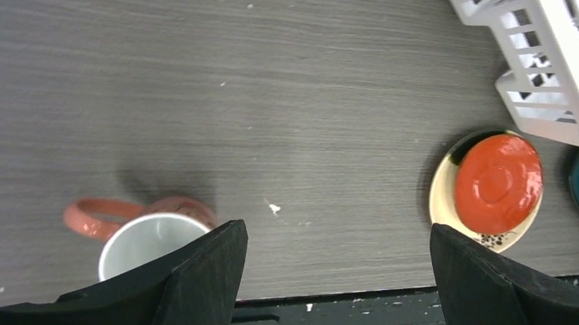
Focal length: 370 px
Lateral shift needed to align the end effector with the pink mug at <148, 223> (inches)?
5.2 in to the left

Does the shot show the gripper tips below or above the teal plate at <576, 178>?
below

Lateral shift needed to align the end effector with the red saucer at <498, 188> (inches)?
7.1 in to the right

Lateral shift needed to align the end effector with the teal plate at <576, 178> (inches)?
11.4 in to the right

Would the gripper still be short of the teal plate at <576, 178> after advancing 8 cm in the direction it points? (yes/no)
yes

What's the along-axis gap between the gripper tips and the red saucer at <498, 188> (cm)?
18.4 cm

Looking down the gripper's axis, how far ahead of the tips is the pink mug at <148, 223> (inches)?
2.5 in

